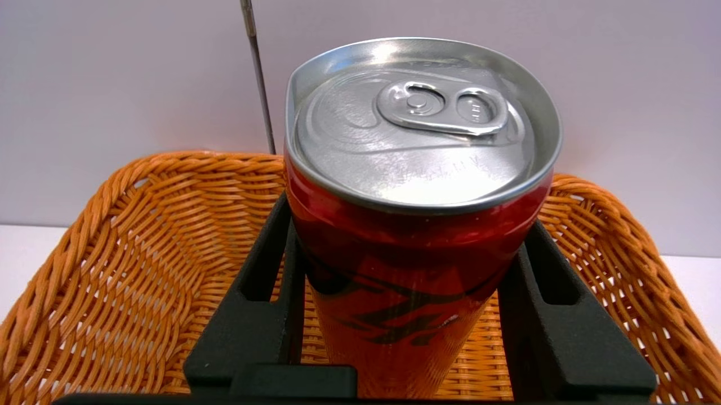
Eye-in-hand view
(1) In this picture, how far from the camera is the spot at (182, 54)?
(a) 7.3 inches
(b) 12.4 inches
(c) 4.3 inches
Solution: (a)
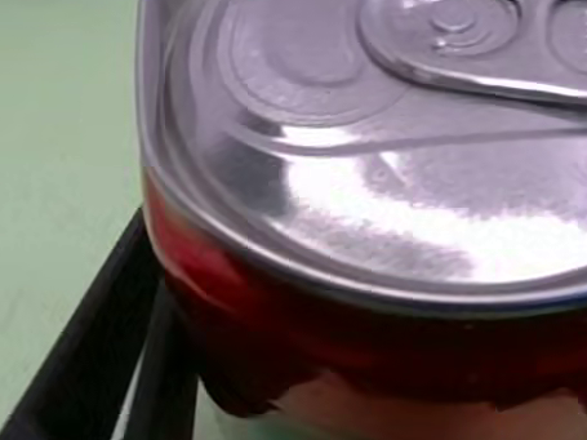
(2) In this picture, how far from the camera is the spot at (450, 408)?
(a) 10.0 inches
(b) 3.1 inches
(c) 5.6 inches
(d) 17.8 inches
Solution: (b)
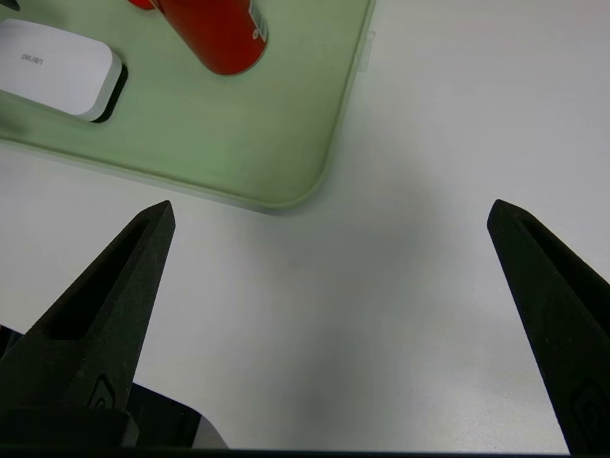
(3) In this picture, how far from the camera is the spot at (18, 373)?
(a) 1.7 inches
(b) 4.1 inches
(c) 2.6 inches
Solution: (c)
